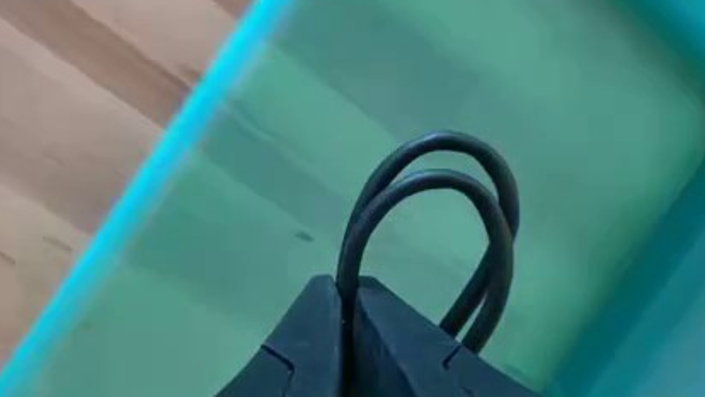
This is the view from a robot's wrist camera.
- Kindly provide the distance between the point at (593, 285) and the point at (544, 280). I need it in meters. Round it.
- approx. 0.02 m
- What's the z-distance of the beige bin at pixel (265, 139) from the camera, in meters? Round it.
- not found
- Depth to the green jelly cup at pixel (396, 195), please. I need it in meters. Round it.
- no green jelly cup in view
